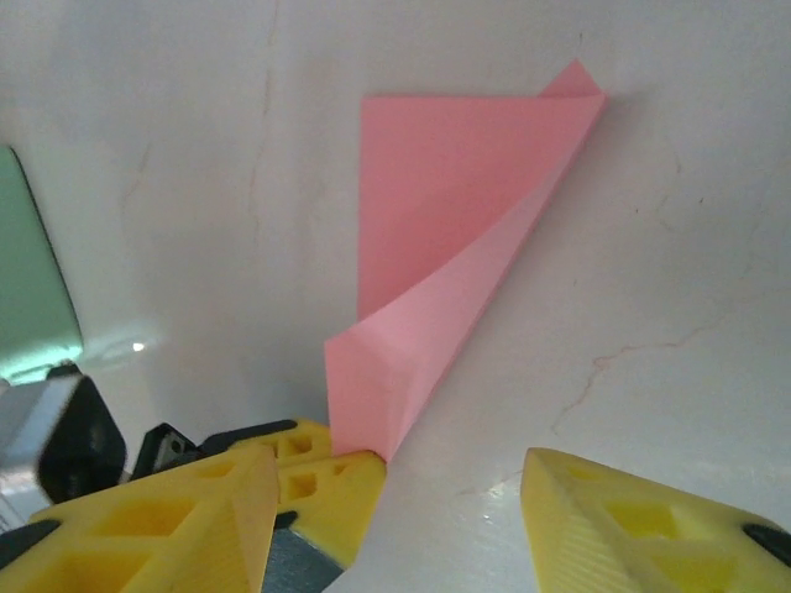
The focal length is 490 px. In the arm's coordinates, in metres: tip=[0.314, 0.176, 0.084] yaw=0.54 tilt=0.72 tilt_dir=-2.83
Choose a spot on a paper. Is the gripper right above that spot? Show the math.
Paper: pixel (462, 172)
Spot straight below the gripper: (554, 352)
Offset right in the picture: about -0.035 m
Offset up in the picture: about 0.051 m
Picture right, in the arm's axes = (cos(yaw), sin(yaw)) = (cos(0.54), sin(0.54)) = (0.858, 0.514)
Picture up, in the arm's axes = (-sin(yaw), cos(yaw)) = (-0.514, 0.858)
Move = offset right * picture right + offset up * picture up = -0.035 * (0.858, 0.514) + 0.051 * (-0.514, 0.858) = (-0.056, 0.026) m
New position = tip + move = (0.314, 0.176) + (-0.056, 0.026) = (0.258, 0.202) m
Length of the move = sqrt((-0.056)^2 + 0.026^2) = 0.062 m
Lined up (within 0.02 m)? 0.062 >= 0.02, so no
